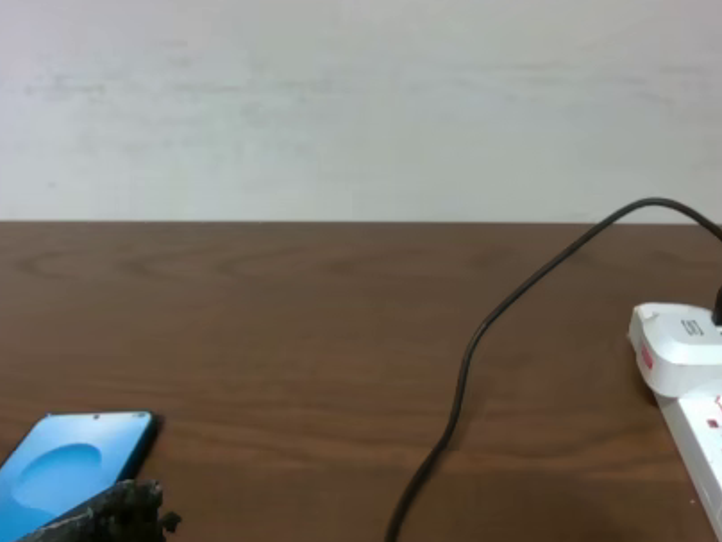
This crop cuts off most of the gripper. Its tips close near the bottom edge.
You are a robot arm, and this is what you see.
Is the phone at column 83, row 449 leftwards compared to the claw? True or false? true
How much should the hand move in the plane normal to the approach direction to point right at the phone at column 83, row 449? left 19.7 cm, down 13.7 cm
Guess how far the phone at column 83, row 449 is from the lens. 33.0 cm
